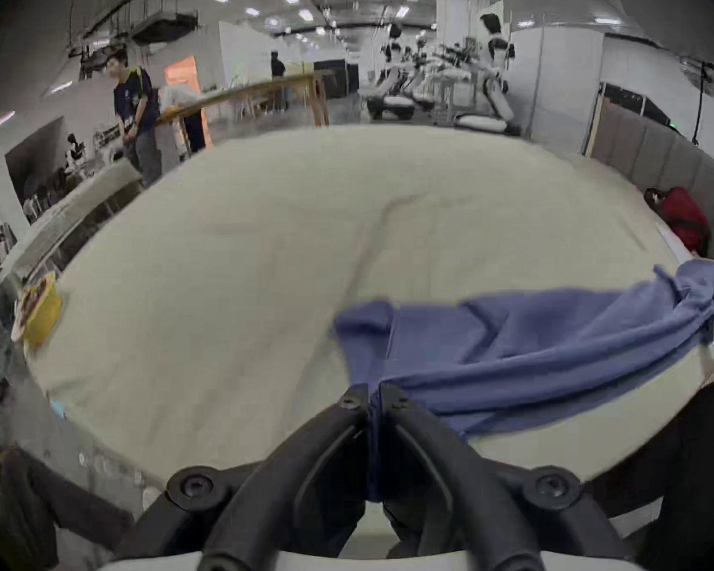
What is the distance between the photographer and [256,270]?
0.924ft

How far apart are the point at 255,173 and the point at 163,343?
483mm

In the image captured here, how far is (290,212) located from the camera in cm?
37.7

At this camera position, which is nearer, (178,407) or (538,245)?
(178,407)

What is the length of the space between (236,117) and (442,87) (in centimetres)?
529.4

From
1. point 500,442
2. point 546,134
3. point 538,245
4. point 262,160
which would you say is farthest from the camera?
point 546,134

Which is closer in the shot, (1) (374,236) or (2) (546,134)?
(1) (374,236)

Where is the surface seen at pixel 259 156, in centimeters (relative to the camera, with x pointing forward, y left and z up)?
(66.3, 30.9, 39.5)

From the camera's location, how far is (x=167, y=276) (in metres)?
0.291

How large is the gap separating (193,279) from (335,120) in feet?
13.824

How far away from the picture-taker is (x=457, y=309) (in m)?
0.221

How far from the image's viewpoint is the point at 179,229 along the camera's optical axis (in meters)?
0.385

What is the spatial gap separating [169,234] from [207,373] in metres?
0.341

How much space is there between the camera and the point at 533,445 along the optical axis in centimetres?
12.1

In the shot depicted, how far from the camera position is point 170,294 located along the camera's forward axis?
26.5 centimetres

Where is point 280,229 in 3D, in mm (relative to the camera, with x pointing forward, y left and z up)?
(341, 111, 80)

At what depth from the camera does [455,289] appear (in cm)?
24.1

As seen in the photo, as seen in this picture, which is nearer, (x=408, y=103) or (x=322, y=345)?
(x=322, y=345)

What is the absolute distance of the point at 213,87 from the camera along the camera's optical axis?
1444mm

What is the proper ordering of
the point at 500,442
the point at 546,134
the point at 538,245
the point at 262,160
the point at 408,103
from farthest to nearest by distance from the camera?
the point at 408,103 → the point at 546,134 → the point at 262,160 → the point at 538,245 → the point at 500,442

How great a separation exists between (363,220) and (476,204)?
198 millimetres

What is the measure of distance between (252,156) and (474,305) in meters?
0.766

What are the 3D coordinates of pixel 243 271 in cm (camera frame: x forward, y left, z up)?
(28.2, 13.9, 1.7)
